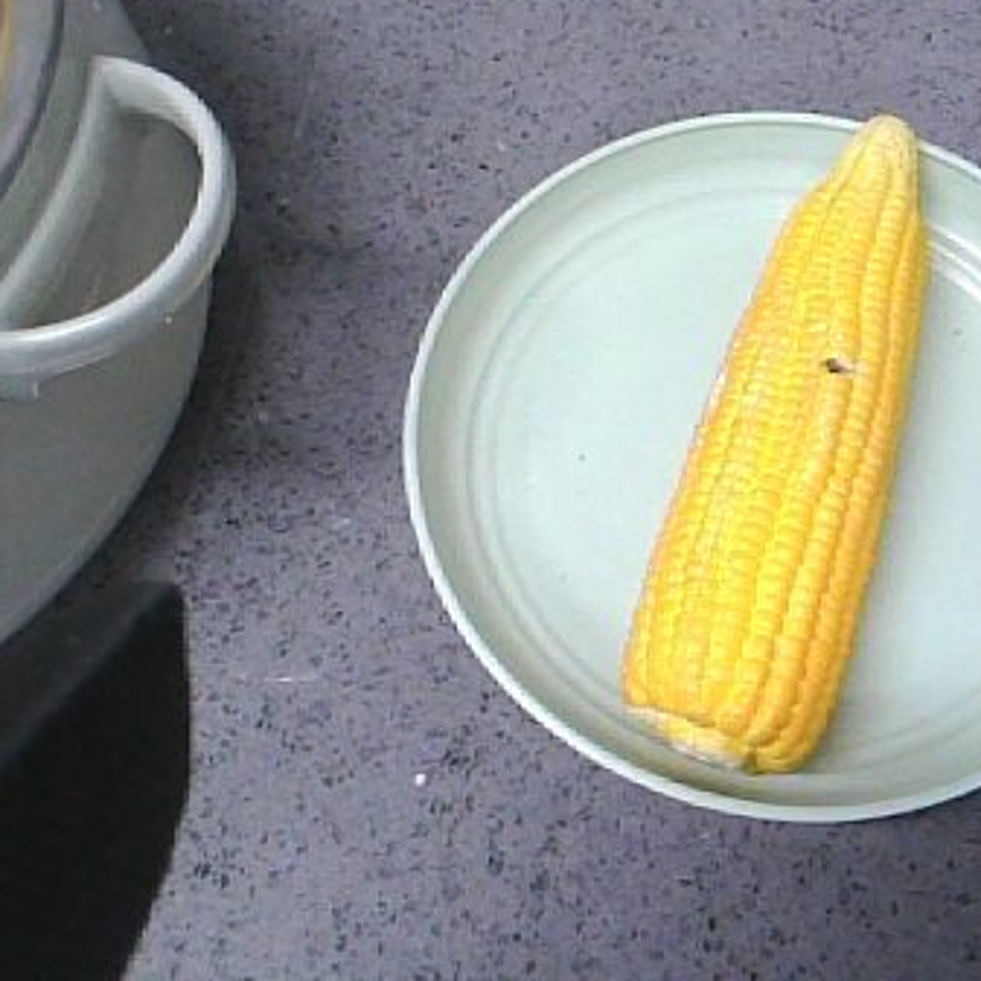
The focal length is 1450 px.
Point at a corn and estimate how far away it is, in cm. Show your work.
Location: (767, 551)
Edges: (706, 411), (890, 465)
Apparent size = √((890 - 706)² + (465 - 411)²) = 192 px
Real size ≈ 4.6 cm
Distance from the camera = focal length × real size / apparent size = 1450 × 4.6 / 192 = 34.7 cm
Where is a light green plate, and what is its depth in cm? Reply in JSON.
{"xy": [572, 347], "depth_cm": 39.8}
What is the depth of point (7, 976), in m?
0.090
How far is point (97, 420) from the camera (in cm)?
32.4
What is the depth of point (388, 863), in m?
0.342
